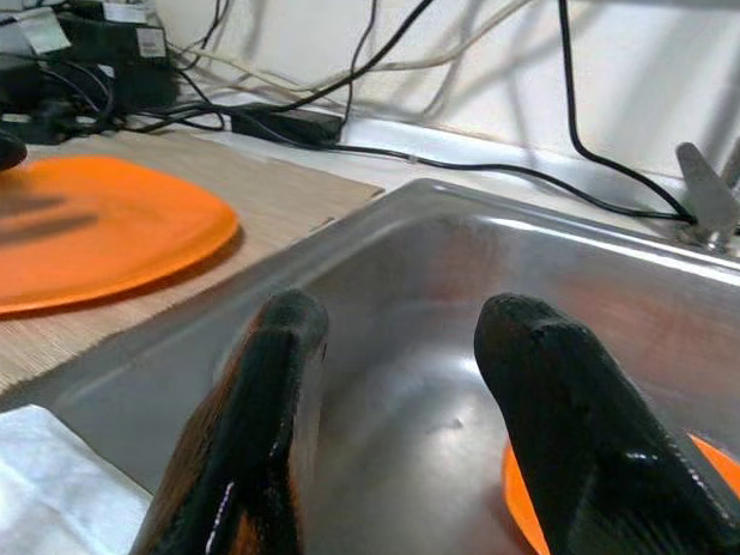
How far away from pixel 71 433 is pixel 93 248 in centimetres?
15.4

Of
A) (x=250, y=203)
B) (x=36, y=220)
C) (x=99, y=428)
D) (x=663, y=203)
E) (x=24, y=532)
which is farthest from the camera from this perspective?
(x=663, y=203)

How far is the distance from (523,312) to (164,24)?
0.783 m

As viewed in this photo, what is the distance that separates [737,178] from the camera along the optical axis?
0.376 m

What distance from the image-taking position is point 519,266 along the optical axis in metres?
0.439

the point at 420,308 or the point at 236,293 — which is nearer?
the point at 236,293

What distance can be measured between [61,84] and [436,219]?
48.3 cm

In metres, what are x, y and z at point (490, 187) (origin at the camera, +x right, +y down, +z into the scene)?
(0.126, -0.095, 0.499)

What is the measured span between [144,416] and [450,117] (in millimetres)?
458

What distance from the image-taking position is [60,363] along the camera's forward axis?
0.213 metres

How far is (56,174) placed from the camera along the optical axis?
39.0 centimetres

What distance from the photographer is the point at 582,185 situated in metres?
0.485

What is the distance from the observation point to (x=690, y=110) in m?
0.428

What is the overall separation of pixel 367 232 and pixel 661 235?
271mm

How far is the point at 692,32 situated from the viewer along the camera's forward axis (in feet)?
1.327

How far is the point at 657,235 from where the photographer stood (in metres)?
0.433

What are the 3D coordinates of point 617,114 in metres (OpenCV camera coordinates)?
(0.238, -0.157, 0.457)

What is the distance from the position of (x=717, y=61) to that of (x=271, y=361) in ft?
1.631

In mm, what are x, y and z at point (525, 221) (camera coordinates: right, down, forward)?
(139, -50, 430)

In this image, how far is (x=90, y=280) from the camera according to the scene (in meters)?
0.261

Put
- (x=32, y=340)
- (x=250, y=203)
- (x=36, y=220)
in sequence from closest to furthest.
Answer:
(x=32, y=340)
(x=36, y=220)
(x=250, y=203)

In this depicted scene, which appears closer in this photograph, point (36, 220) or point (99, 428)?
point (99, 428)
